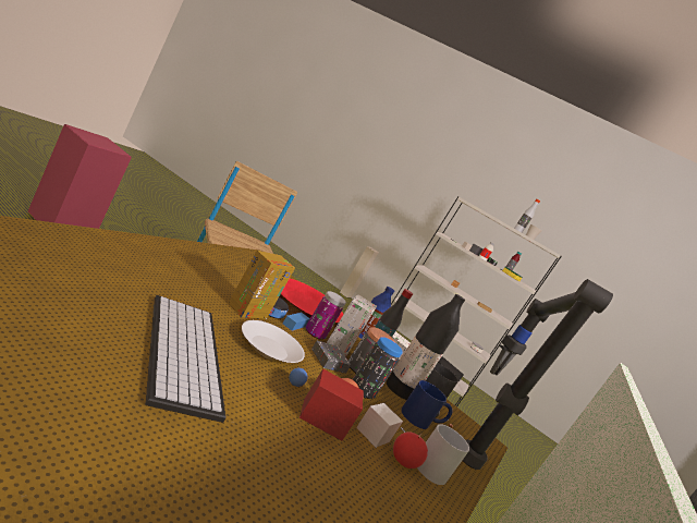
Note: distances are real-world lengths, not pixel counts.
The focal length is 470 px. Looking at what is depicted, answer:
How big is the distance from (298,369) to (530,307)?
789 millimetres

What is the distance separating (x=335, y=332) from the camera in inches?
50.88

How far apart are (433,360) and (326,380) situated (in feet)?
1.345

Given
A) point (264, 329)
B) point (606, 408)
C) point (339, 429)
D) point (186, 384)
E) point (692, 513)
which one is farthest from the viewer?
point (264, 329)

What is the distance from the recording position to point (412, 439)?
953 mm

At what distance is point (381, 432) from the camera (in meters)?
0.972

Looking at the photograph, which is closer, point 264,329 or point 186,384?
point 186,384

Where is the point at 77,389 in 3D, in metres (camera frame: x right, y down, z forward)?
(-0.395, 0.187, 0.687)

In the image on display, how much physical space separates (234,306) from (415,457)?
0.573 m

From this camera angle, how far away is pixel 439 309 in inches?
49.11

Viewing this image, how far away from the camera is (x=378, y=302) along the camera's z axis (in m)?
1.493

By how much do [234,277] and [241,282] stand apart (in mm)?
216

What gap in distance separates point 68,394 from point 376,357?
65.6cm

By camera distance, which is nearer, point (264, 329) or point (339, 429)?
point (339, 429)

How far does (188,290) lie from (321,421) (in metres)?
0.488

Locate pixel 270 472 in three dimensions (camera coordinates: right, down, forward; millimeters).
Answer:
(-123, 333, 745)

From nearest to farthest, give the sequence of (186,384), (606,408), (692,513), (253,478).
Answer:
(692,513), (253,478), (186,384), (606,408)

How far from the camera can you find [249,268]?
1196mm

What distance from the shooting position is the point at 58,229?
1.095 metres

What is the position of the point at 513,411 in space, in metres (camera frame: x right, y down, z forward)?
(0.383, 0.348, 1.094)

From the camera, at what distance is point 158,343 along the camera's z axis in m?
0.870

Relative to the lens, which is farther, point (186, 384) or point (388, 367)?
point (388, 367)

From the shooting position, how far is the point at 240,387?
0.911 m
